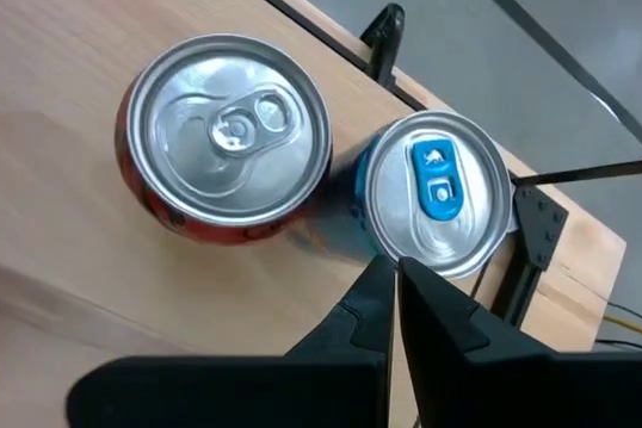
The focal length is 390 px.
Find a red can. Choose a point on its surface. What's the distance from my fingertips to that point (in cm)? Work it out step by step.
Where the fingertips would meet: at (403, 276), depth ~ 10.9 cm
Red can: at (223, 134), depth ~ 10.6 cm
Forward = object depth - fingertip depth = 10.6 - 10.9 = -0.3 cm
Right of the fingertips ~ -5.0 cm
Down from the fingertips ~ -4.0 cm
Distance = sqrt(forward**2 + right**2 + down**2) = sqrt((-0.3)**2 + (-5.0)**2 + (-4.0)**2) = 6.4 cm
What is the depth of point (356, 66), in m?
0.26
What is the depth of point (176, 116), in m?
0.10
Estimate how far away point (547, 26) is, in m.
1.50
